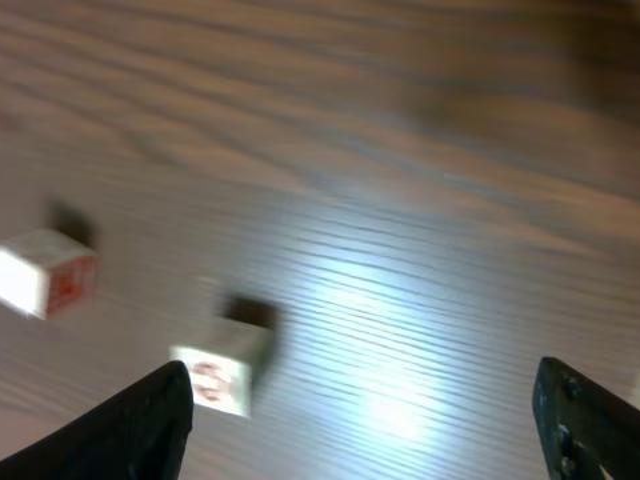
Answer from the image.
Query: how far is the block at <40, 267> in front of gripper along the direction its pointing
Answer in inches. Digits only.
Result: 4.1
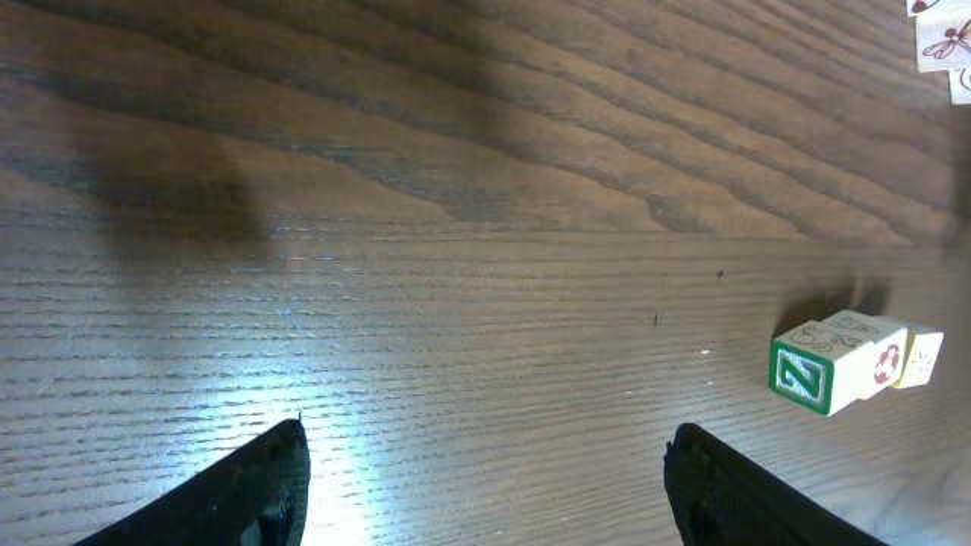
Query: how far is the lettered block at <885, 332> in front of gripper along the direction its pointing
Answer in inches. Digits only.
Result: 5.0
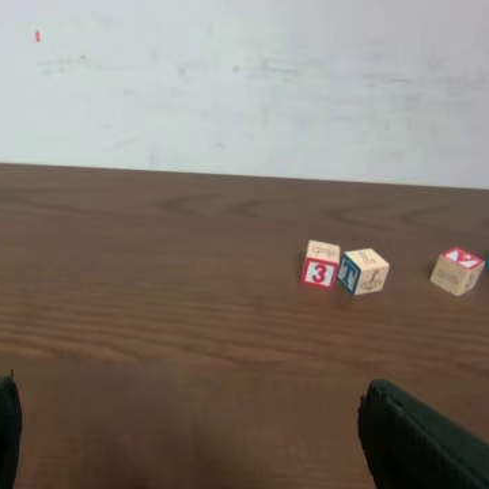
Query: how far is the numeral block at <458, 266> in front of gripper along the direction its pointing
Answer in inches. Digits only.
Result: 10.9
